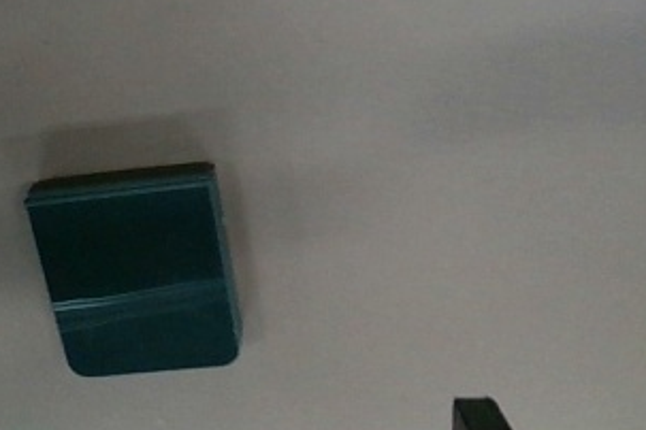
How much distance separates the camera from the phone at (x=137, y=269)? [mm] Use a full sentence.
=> From where the picture was taken, the phone at (x=137, y=269) is about 315 millimetres away.
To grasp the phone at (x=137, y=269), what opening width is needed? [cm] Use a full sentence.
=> The phone at (x=137, y=269) is roughly 7.3 centimetres across.
